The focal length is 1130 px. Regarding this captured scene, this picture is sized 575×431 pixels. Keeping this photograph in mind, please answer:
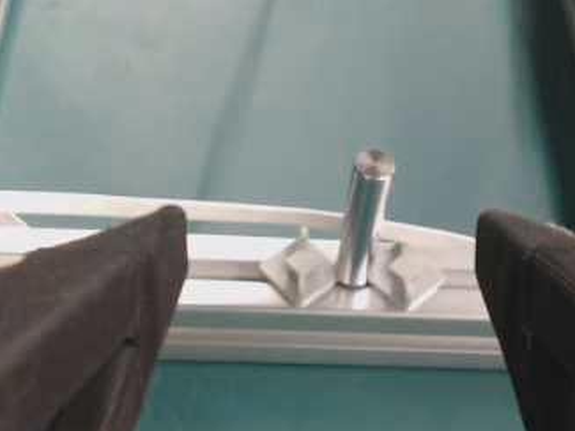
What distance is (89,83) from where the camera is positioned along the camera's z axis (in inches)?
17.83

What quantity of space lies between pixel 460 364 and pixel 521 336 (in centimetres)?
23.6

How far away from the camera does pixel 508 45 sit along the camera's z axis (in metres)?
0.49

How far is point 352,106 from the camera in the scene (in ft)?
1.50

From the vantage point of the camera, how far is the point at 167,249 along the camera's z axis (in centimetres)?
15.5

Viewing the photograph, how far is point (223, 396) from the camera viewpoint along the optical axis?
366mm

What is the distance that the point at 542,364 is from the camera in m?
0.14

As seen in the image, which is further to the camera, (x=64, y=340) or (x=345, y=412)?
(x=345, y=412)

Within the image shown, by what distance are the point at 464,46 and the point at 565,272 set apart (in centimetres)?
37.5

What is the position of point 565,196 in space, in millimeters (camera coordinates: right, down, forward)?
(108, -7, 436)

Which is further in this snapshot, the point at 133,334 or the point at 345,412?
the point at 345,412

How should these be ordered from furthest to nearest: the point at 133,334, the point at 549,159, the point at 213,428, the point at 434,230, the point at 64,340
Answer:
the point at 549,159
the point at 434,230
the point at 213,428
the point at 133,334
the point at 64,340

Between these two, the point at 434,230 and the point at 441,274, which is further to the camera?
the point at 434,230

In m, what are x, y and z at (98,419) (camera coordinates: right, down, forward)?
(-0.023, 0.025, 0.137)

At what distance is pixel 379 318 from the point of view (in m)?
0.36

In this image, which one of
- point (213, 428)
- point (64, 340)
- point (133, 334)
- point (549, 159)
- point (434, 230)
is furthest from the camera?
point (549, 159)

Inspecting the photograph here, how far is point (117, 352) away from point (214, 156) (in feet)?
0.96

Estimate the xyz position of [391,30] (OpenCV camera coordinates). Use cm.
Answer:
(4.6, -8.1, 49.1)

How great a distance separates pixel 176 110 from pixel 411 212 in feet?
0.34

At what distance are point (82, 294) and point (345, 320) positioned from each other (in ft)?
0.79

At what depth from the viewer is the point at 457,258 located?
373 mm

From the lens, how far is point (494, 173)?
17.35 inches

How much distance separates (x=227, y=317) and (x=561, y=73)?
0.686 feet
